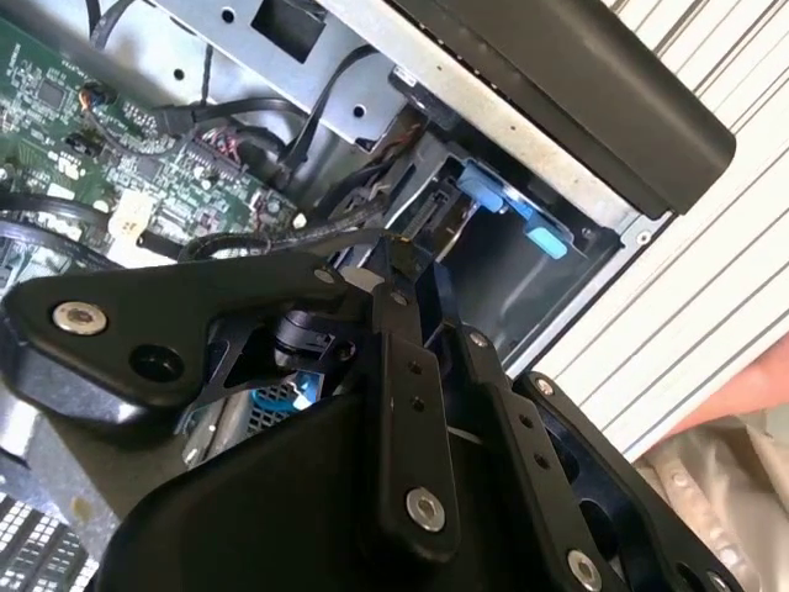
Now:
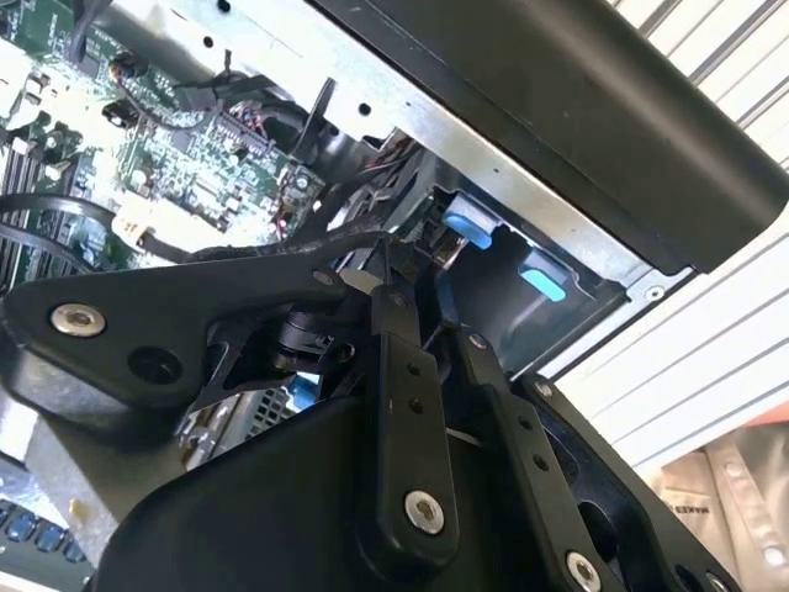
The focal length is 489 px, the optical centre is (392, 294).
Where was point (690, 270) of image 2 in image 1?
[670, 213]
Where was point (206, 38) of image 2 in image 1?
[177, 71]
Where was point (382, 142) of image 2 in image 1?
[374, 144]
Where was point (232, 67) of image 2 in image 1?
[210, 91]
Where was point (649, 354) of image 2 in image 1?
[600, 358]
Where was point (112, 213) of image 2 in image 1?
[108, 214]
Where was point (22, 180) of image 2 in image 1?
out of view
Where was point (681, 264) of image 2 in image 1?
[663, 208]
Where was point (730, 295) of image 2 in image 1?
[661, 294]
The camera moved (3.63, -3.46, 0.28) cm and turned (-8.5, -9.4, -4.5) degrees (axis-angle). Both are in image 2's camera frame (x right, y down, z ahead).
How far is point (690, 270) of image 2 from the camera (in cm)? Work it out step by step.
Same point in image 1: (670, 213)
Lens distortion: small
With the camera's turn undone = (670, 213) rotated by (8.5, 9.4, 4.5) degrees = (811, 150)
Shift in x = 811 − 690 = 121 px
Pixels from centre = 811 − 392 = 419 px
Depth = (focal length × move right − pixels from centre × move ahead) / shift = (489 × 3.63 − 419 × 0.28) / 121 = (1775.07 − 117.32) / 121 = 1657.75 / 121 = 13.7 cm
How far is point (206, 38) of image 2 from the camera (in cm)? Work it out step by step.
Same point in image 1: (177, 71)
Lens distortion: small
With the camera's turn undone = (177, 71) rotated by (8.5, 9.4, 4.5) degrees = (275, -22)
Shift in x = 275 − 206 = 69 px
Pixels from centre = 275 − 392 = -117 px
Depth = (focal length × move right − pixels from centre × move ahead) / shift = (489 × 3.63 − (-117) × 0.28) / 69 = (1775.07 − (-32.76)) / 69 = 1807.83 / 69 = 26.2 cm
